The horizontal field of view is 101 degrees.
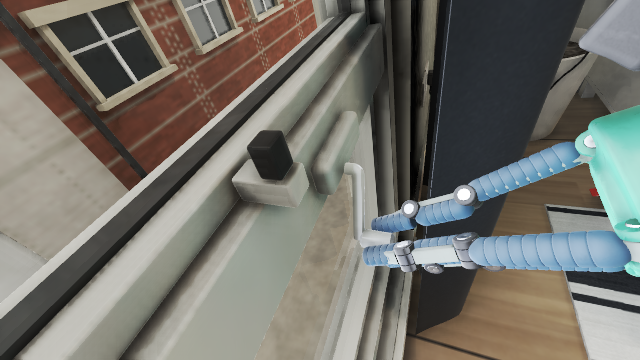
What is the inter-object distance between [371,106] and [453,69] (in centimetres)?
22.4

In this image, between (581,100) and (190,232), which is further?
(581,100)

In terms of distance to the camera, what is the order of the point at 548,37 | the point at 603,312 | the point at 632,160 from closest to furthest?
the point at 632,160, the point at 548,37, the point at 603,312

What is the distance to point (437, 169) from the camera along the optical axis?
320 mm

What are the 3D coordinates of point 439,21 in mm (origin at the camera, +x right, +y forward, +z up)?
(284, 627, 376)

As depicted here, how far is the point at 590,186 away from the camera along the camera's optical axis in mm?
873

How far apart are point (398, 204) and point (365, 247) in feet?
1.728

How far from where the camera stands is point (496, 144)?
315 millimetres

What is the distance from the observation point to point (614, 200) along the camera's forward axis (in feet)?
0.384

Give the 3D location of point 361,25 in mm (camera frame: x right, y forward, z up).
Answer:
(56, 356, 208)

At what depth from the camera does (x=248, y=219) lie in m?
0.147

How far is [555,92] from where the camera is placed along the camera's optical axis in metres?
0.921

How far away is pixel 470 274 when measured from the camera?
0.528 m

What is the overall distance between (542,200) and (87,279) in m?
1.130

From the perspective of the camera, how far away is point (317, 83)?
0.246m

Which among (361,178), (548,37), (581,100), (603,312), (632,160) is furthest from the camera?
(581,100)

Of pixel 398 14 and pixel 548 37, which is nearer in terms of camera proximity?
pixel 548 37

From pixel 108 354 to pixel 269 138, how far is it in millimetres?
105

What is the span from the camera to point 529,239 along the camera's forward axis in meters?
0.131

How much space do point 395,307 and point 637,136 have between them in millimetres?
669

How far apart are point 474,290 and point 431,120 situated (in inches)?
19.57

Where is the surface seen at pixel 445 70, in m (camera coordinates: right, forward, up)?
(0.116, 0.244, 0.101)

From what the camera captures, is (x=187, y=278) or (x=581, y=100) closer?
(x=187, y=278)
